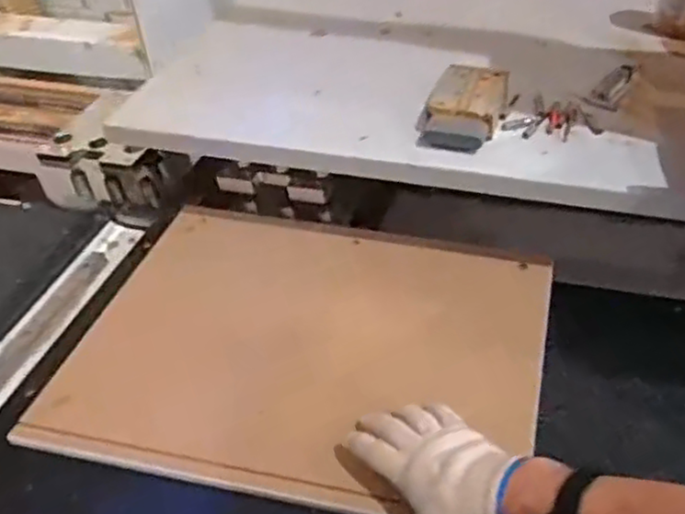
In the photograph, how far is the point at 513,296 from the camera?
854mm

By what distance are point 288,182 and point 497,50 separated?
38.8 cm

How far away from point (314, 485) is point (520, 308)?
0.348 meters

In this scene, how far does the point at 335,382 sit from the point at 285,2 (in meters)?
0.673

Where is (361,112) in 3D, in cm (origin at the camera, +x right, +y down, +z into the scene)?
(2.6, -18.6, 87.4)

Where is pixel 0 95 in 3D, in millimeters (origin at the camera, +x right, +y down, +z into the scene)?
(-705, -339, 1502)

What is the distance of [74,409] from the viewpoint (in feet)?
2.475

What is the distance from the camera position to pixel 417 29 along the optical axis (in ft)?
3.379

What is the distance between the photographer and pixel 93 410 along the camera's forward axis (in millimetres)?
752

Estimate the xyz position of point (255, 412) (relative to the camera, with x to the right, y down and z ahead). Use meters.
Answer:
(-0.088, 0.160, 0.732)

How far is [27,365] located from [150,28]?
1.592 feet

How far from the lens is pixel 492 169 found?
0.773m

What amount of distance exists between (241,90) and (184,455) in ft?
1.533

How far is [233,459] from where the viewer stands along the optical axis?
2.294ft

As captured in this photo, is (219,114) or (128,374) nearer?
(128,374)

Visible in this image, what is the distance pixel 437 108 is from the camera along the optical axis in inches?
32.54

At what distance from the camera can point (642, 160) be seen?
776 millimetres

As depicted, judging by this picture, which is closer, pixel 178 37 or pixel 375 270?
pixel 375 270

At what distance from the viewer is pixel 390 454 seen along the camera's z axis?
63.3cm

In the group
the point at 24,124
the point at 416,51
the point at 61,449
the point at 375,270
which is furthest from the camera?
the point at 24,124

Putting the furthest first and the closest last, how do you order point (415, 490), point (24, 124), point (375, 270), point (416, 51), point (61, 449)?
point (24, 124)
point (416, 51)
point (375, 270)
point (61, 449)
point (415, 490)

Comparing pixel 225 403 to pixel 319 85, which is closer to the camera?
pixel 225 403

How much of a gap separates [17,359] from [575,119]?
722 millimetres
